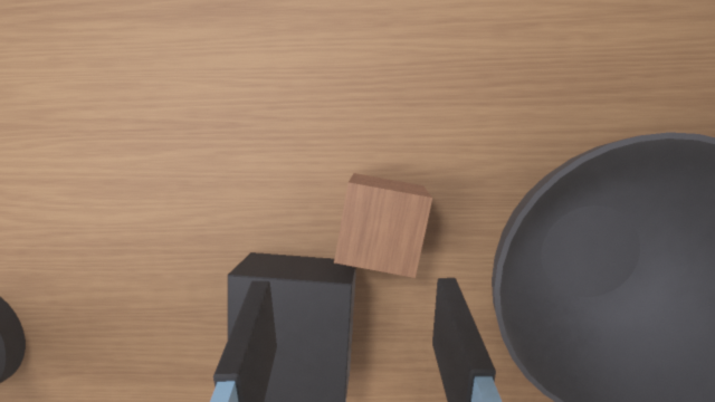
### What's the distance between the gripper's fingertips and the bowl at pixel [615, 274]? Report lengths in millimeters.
roughly 240 millimeters

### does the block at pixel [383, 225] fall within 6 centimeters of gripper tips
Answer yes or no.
No

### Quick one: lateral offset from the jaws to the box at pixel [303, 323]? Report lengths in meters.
0.031 meters left or so.

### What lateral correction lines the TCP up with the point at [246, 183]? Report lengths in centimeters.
7.5 centimeters left or so.

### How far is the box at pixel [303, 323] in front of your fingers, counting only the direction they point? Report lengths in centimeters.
10.7 centimeters more.

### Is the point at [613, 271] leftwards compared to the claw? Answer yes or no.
No

